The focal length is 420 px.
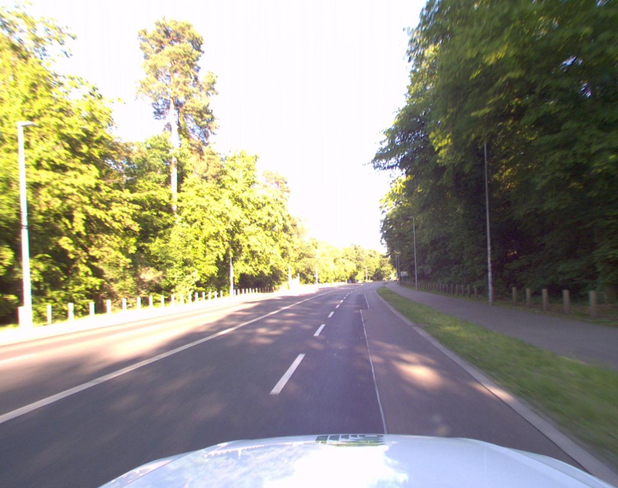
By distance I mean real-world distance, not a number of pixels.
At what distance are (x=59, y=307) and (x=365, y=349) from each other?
18.7 meters

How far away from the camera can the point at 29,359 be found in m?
9.15

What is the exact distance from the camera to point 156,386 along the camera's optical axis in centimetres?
627

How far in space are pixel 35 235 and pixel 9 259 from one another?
2.76 metres

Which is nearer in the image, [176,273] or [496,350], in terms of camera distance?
[496,350]

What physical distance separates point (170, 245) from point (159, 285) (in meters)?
3.54

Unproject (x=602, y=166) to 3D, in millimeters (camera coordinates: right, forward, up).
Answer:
(9427, 12776, 2452)

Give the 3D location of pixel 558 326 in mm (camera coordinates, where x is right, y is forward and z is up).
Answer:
(7120, 11157, -2317)

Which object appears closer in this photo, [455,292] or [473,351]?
[473,351]

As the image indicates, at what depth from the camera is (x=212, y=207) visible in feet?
130

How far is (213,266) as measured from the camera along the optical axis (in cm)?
4142

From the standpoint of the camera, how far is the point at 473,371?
21.8 ft

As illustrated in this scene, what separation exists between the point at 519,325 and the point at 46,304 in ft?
68.7

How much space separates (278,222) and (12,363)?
46155 mm

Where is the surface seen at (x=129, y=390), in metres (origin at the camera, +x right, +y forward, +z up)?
(-2.57, 6.12, -2.11)

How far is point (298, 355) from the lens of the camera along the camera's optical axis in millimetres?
8645

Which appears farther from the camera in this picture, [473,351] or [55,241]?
[55,241]

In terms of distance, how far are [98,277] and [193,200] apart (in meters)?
13.5

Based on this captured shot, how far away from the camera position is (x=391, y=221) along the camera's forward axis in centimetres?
6986

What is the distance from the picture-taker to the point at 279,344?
10.2 meters

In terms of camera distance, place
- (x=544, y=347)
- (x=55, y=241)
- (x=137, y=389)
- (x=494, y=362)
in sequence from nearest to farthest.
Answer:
(x=137, y=389)
(x=494, y=362)
(x=544, y=347)
(x=55, y=241)

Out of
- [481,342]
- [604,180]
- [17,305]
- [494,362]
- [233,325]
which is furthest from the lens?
[17,305]

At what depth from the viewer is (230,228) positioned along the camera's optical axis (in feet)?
139
